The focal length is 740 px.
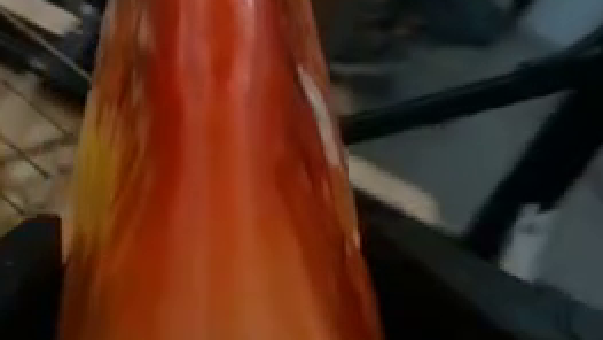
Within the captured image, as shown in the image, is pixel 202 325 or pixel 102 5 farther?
pixel 102 5

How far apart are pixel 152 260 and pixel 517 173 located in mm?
618

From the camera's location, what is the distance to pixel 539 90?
2.029 feet

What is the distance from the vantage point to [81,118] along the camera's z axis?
625mm

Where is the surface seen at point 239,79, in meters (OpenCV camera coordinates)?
(-0.007, -0.010, 0.081)

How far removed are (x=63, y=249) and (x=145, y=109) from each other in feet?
0.09

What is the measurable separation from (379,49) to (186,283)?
373.9 cm

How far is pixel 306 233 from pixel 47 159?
0.51 meters

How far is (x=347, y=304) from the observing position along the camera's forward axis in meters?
0.08

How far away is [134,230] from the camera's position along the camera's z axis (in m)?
0.07

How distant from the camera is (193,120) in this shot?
0.08m

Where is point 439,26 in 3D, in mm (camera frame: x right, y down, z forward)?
(703, -759, 4088)

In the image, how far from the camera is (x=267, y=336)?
0.07m

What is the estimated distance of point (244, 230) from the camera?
0.07m

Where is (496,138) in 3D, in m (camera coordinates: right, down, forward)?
(0.936, -0.160, 3.925)

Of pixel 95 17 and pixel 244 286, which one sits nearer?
pixel 244 286

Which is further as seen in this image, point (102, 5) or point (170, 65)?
point (102, 5)

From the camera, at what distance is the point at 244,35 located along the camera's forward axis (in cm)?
8.5

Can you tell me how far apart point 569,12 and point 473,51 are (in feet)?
2.86

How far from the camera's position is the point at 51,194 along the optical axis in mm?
515
